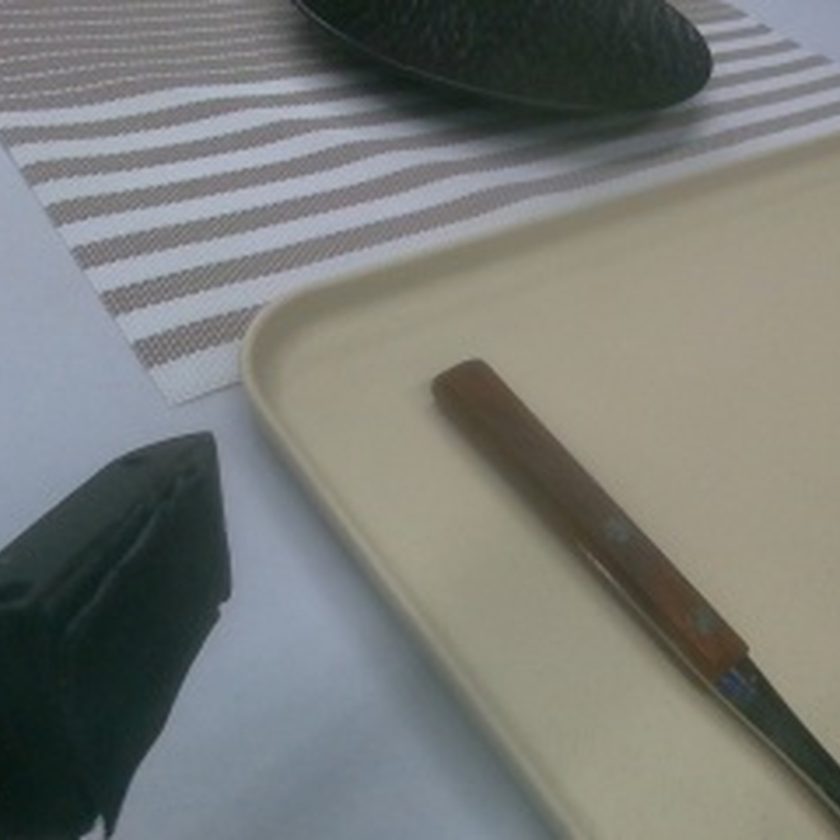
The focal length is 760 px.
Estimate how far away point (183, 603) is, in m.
0.08
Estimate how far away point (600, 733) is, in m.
0.15
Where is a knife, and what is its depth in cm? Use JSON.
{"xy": [481, 404], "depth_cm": 19.6}
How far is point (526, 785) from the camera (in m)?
0.14
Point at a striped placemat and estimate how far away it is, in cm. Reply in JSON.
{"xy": [243, 166], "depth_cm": 26.8}
